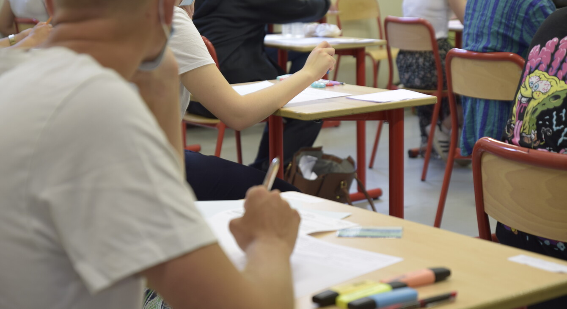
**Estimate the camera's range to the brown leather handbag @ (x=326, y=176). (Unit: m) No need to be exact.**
approximately 3.1 metres

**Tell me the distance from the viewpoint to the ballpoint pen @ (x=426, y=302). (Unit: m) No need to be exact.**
approximately 1.1 metres

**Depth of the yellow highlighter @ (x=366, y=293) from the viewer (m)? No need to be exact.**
approximately 1.1 metres

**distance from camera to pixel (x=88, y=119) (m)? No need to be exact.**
approximately 0.9 metres

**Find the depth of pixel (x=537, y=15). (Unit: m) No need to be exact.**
approximately 2.9 metres

